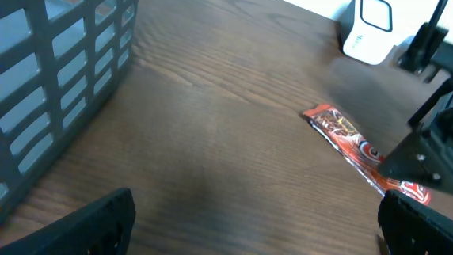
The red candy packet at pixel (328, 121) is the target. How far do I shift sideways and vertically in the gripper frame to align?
Right 9.7 cm / down 8.8 cm.
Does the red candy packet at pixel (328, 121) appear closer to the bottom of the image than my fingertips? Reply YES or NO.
NO.
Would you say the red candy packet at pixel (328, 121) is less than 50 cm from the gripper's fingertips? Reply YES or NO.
YES.
